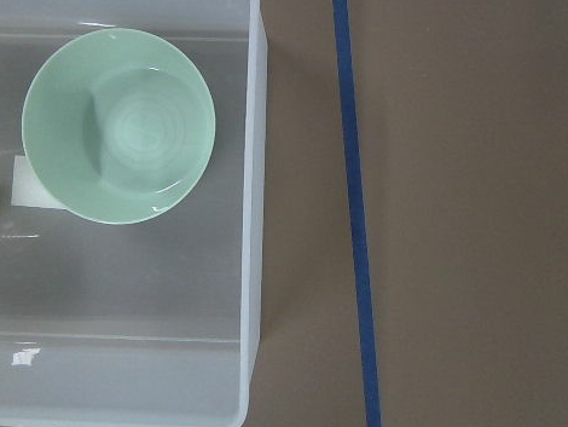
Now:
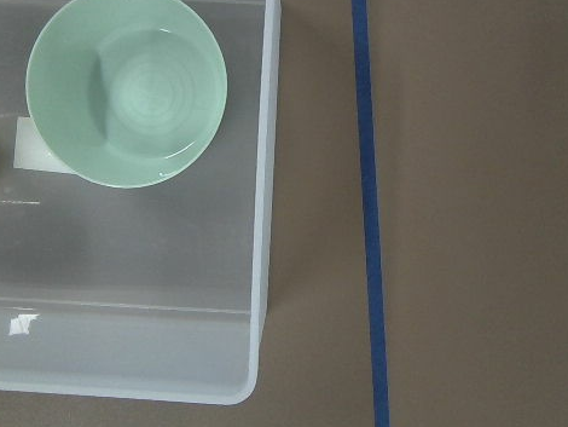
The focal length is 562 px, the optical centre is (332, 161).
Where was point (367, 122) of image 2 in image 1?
[354, 152]
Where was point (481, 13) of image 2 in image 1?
[461, 45]
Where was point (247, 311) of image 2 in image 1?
[237, 341]
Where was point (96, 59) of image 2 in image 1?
[89, 99]
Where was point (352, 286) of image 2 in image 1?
[343, 312]
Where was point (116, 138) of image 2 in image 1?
[110, 174]
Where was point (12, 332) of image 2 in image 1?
[14, 366]
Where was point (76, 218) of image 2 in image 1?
[73, 252]
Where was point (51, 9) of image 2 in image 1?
[45, 52]
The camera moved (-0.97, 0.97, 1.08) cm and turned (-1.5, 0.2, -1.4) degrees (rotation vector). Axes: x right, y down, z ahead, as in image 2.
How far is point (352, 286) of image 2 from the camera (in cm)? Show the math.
Match in image 1: (343, 312)
Lens distortion: small
Without the rotation = (343, 312) rotated by (1.5, -0.2, 1.4) degrees = (337, 297)
Parallax in x = 337 - 352 = -15 px
Pixels from centre = 337 - 332 = 5 px
Depth = (focal length · move right - pixels from centre · move ahead) / parallax = (562 · (-0.97) - 5 · 1.08) / (-15) = (-545.14 - 5.4) / (-15) = -550.54 / (-15) = 36.7 cm
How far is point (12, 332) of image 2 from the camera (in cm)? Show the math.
Match in image 1: (14, 366)
Lens distortion: small
Without the rotation = (14, 366) rotated by (1.5, -0.2, 1.4) degrees = (10, 342)
Parallax in y = 342 - 332 = 10 px
Pixels from centre = 342 - 161 = 181 px
Depth = (focal length · move down - pixels from centre · move ahead) / parallax = (562 · 0.97 - 181 · 1.08) / 10 = (545.14 - 195.48) / 10 = 349.66 / 10 = 35.0 cm
